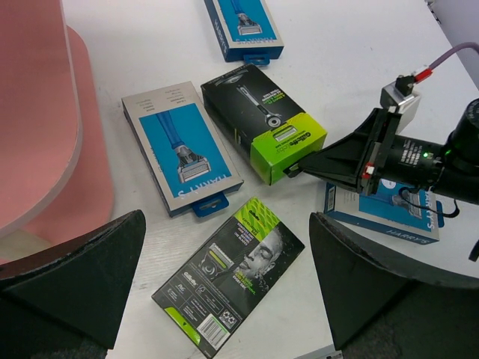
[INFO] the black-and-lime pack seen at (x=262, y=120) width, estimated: 10.8 centimeters
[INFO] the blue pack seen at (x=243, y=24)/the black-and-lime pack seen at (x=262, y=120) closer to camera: The black-and-lime pack
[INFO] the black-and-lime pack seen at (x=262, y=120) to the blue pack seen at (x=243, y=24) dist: 24.5 centimeters
